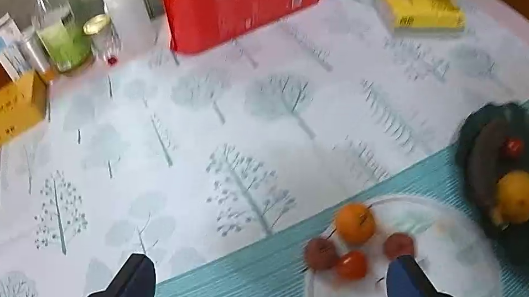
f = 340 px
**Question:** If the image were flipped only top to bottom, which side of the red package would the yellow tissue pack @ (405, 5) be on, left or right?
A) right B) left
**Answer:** A

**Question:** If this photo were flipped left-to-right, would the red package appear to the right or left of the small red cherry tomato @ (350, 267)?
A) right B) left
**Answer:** A

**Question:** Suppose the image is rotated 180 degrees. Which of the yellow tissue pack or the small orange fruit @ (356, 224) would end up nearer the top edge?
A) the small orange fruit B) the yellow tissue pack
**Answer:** A

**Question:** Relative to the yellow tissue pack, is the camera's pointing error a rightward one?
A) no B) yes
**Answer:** A

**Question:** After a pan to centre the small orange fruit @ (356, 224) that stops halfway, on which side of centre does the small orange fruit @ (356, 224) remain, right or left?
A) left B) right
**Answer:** B

